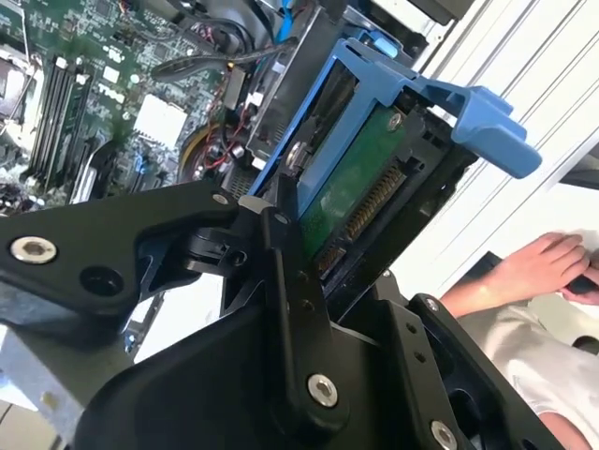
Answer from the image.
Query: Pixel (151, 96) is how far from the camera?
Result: 377mm
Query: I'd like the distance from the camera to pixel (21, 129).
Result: 397mm
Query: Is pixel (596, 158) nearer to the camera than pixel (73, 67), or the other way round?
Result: pixel (73, 67)
